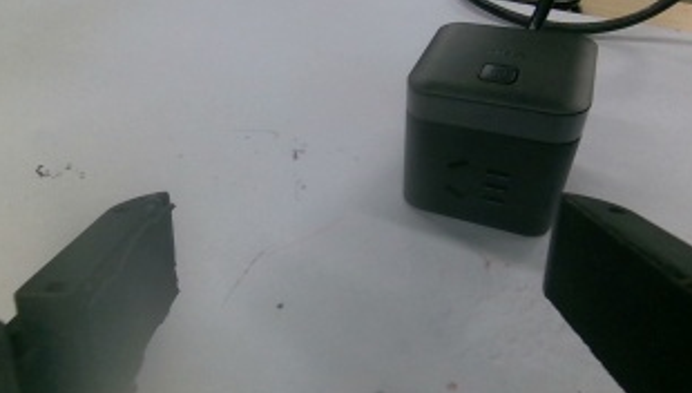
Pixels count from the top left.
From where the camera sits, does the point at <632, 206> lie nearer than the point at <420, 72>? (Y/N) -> N
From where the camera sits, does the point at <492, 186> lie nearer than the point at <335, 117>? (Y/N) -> Y
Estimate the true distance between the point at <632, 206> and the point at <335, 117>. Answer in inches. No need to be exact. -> about 6 inches
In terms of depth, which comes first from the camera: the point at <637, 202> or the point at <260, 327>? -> the point at <260, 327>
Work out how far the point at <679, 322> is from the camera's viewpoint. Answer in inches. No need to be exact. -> about 3 inches
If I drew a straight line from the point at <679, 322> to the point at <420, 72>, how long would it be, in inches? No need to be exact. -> about 5 inches
